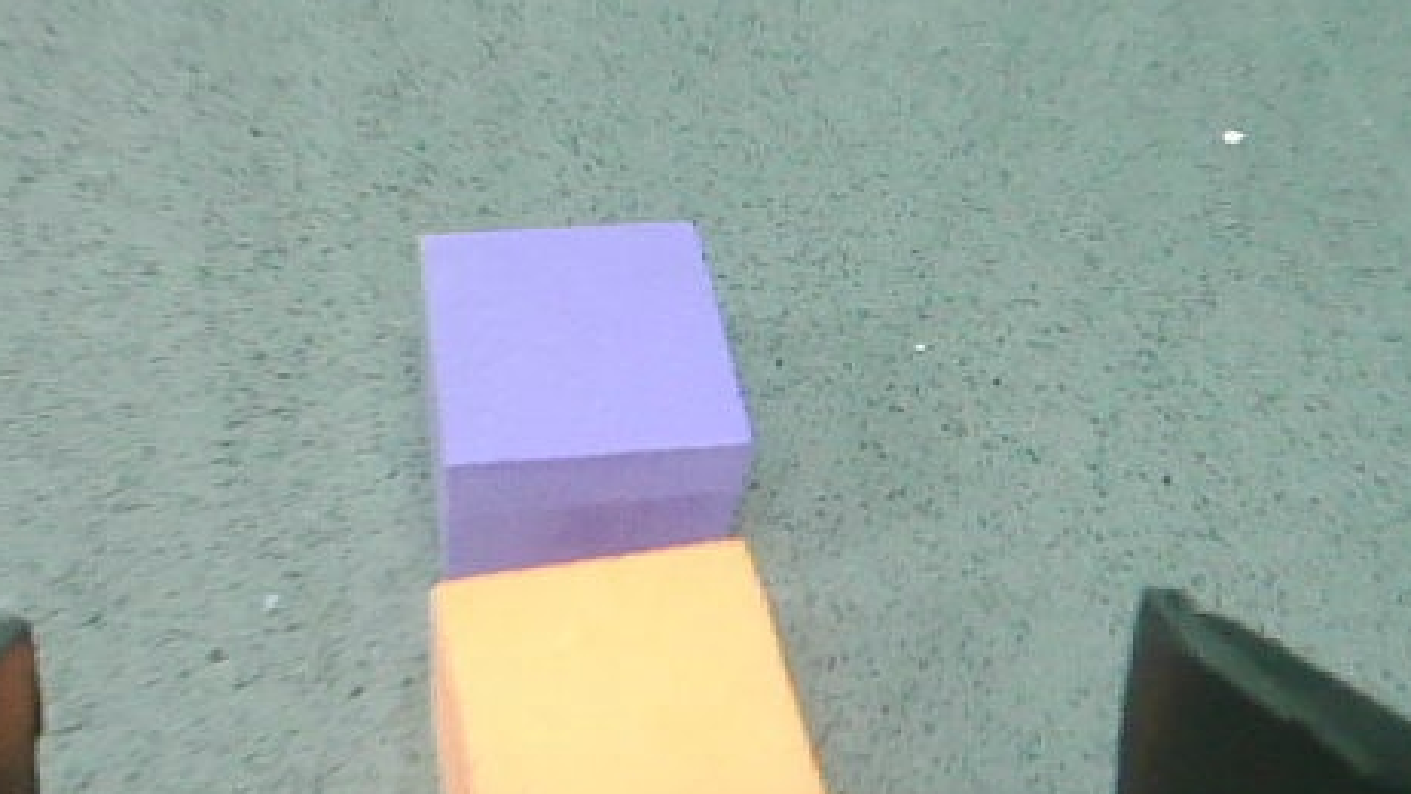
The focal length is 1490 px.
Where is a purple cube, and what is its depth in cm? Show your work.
Pixel: (578, 386)
Endpoints: (433, 406), (740, 384)
Span in the image = sqrt((740 - 433)**2 + (406 - 384)**2) = 308 px
Real span ~ 6.1 cm
Distance from the camera = focal length * real span / span in the image = 1490 * 6.1 / 308 = 29.5 cm
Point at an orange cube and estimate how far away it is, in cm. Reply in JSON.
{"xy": [627, 777], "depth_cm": 24.5}
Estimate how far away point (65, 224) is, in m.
0.40
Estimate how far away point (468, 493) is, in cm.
29.1
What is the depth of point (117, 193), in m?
0.40
